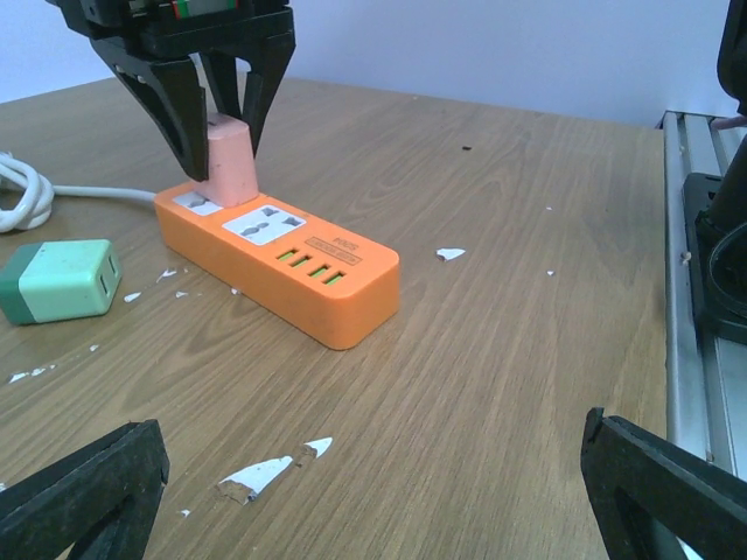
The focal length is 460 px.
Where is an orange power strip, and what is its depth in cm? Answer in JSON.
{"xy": [322, 277], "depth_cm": 20.8}
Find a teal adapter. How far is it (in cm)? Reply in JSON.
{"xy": [53, 280], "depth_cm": 21.6}
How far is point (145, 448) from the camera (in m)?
0.092
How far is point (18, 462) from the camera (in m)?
0.167
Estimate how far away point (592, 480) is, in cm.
9.6
